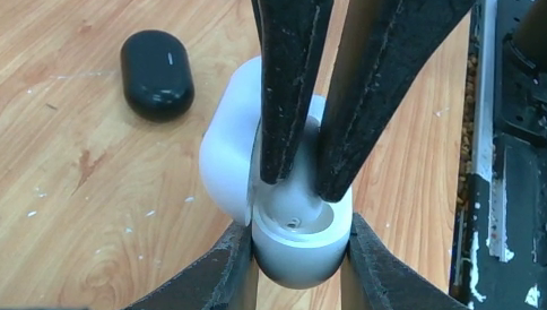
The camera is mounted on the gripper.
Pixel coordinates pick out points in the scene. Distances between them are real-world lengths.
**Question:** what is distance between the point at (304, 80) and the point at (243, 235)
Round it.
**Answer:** 5 cm

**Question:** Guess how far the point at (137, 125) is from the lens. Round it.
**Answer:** 29 cm

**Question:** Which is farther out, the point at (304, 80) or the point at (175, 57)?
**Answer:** the point at (175, 57)

